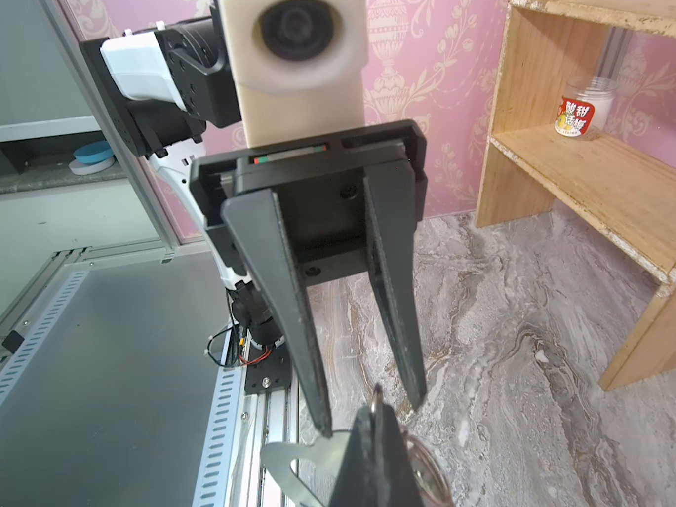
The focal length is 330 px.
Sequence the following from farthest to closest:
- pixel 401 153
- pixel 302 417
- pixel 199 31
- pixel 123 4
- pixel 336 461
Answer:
pixel 123 4, pixel 302 417, pixel 199 31, pixel 401 153, pixel 336 461

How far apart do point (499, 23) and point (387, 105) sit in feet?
0.865

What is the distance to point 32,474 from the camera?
1.688 ft

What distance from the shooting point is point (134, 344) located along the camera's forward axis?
650 millimetres

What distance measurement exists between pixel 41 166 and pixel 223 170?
98.3cm

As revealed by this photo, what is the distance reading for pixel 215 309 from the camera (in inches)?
26.90

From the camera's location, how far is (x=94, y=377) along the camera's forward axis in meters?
0.610

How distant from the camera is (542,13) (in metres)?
0.487

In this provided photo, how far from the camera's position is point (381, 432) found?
8.1 cm

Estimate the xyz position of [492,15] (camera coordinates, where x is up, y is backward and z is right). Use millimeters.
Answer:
(437, -598, 303)

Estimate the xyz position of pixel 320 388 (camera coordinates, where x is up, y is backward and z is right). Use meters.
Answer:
(-0.039, -0.108, -0.005)

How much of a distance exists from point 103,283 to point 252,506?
1.879ft

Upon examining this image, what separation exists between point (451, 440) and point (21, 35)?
0.944 m

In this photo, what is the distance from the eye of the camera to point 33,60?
657 millimetres

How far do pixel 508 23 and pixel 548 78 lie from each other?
13.4 cm

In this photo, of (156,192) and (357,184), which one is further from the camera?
(156,192)

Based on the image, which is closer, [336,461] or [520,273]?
[336,461]

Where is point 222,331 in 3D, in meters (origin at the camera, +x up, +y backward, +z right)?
(-0.131, -0.636, -0.203)

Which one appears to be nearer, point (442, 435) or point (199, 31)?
point (199, 31)

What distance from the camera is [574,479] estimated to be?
39.5 cm

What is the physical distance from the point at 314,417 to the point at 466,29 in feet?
2.397

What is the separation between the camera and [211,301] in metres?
0.699

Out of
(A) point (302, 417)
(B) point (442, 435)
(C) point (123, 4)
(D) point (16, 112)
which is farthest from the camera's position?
(D) point (16, 112)
